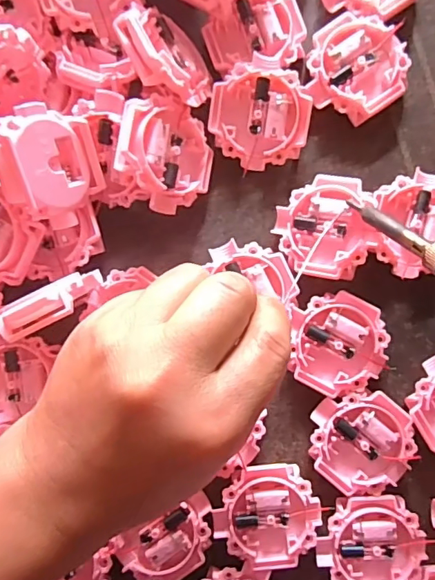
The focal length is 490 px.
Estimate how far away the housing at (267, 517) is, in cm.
25.7
